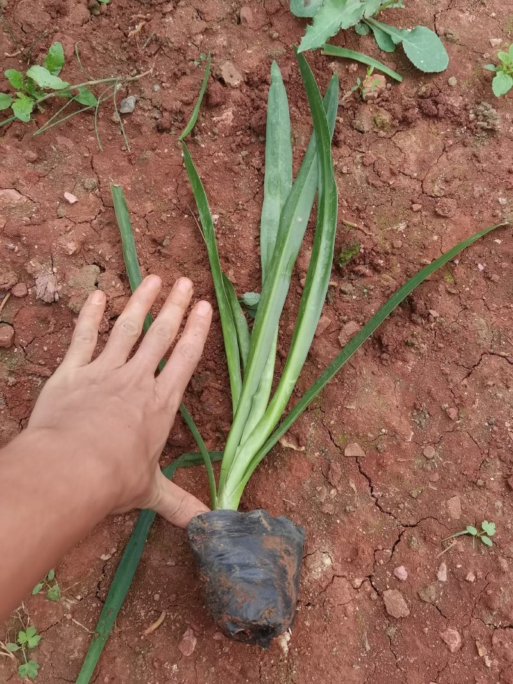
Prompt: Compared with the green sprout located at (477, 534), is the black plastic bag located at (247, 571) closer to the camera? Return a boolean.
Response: True

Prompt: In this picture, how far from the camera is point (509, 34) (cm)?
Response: 62.1 centimetres

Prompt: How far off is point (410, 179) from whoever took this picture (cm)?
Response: 59.0 centimetres

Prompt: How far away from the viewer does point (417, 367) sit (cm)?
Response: 54.2 centimetres

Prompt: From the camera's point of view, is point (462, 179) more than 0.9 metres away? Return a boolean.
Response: False

